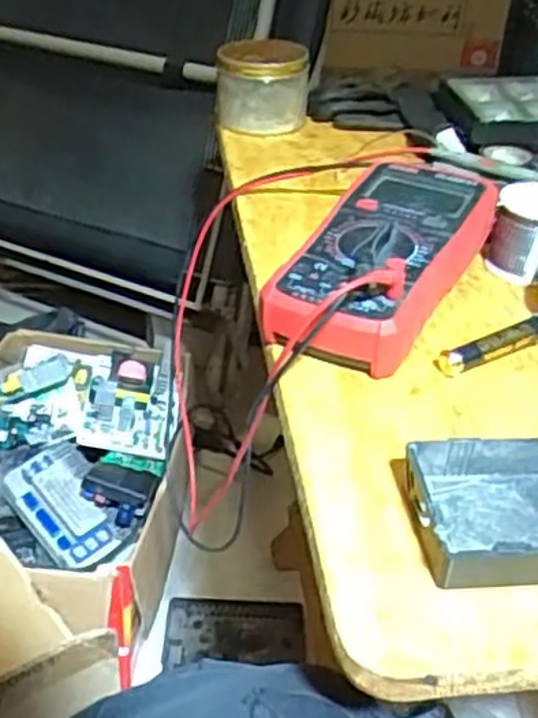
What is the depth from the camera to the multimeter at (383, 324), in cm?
53.5
